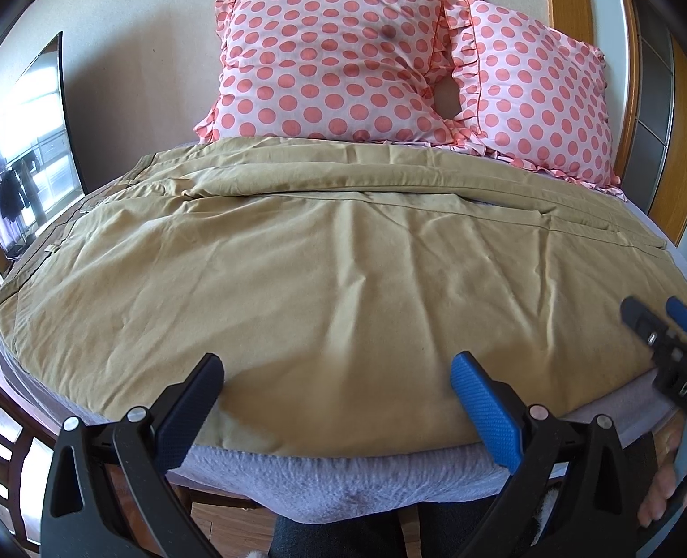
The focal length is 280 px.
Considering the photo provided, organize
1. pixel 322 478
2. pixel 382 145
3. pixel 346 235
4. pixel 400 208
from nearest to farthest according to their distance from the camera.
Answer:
pixel 322 478 < pixel 346 235 < pixel 400 208 < pixel 382 145

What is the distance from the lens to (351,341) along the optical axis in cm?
12.9

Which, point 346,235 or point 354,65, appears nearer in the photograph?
point 346,235

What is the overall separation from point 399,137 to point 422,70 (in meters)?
0.190

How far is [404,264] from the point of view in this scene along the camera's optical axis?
0.174 metres

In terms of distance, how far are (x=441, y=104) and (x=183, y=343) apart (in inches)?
24.69

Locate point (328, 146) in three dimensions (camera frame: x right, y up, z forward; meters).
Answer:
(-0.019, 0.177, 0.339)

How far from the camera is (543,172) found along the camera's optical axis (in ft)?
1.274

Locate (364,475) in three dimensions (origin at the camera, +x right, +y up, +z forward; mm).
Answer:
(9, -76, 86)

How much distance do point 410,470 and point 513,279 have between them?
0.140m

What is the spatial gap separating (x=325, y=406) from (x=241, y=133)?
43.2cm

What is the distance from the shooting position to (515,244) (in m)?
0.197

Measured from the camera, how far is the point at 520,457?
5.2 cm

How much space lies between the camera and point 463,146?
0.406 meters

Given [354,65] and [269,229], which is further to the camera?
[354,65]

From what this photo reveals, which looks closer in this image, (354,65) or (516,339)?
(516,339)

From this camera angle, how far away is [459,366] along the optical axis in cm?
10.4

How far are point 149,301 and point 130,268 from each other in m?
0.044

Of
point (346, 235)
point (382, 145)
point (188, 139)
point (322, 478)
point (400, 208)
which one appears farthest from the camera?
point (188, 139)

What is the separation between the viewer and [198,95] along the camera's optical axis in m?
0.496

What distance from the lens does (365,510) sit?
0.096m

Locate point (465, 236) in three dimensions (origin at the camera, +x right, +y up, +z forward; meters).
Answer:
(0.097, 0.034, 0.201)

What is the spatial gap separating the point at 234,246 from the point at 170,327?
78mm
